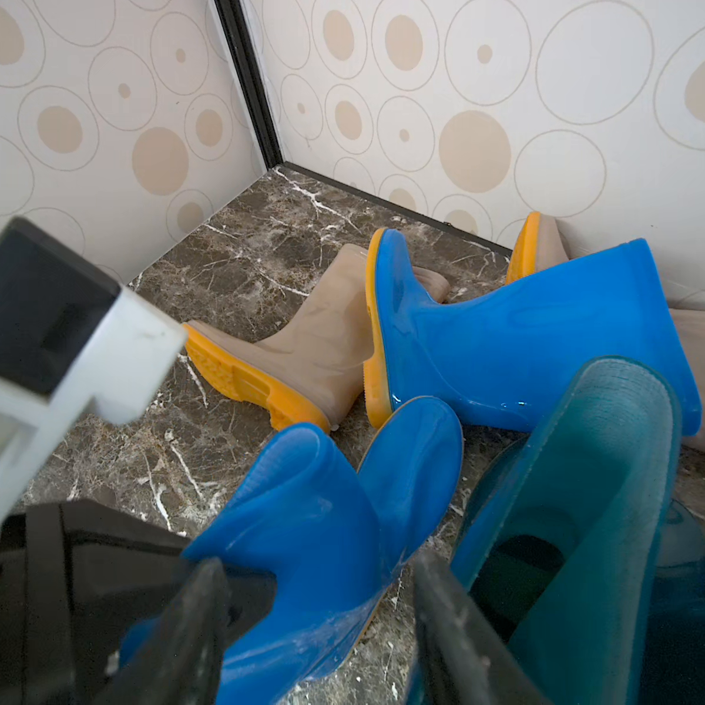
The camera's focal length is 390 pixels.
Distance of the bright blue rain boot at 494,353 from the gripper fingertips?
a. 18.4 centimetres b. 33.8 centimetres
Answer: b. 33.8 centimetres
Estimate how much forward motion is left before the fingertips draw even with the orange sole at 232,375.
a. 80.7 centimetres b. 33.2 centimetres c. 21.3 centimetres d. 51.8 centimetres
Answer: b. 33.2 centimetres
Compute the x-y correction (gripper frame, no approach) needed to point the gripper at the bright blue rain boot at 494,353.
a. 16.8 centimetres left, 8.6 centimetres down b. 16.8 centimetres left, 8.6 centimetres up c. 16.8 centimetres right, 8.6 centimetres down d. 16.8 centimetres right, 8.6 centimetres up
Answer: c. 16.8 centimetres right, 8.6 centimetres down
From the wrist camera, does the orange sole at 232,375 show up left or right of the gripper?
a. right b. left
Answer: b. left
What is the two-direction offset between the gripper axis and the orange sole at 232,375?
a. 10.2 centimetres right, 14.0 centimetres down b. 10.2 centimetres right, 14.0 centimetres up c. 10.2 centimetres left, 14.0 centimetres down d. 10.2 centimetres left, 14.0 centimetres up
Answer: c. 10.2 centimetres left, 14.0 centimetres down
